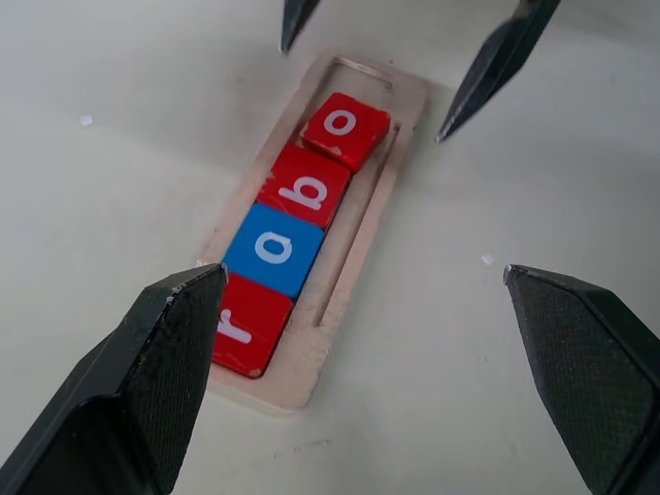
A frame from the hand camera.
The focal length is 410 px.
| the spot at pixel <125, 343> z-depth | 65 mm |
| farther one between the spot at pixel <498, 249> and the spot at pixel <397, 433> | the spot at pixel <498, 249> |
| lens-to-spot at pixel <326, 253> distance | 161 mm |
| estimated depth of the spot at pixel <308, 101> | 190 mm |
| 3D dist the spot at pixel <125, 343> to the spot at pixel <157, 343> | 5 mm |
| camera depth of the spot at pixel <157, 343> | 66 mm |
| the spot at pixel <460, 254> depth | 172 mm |
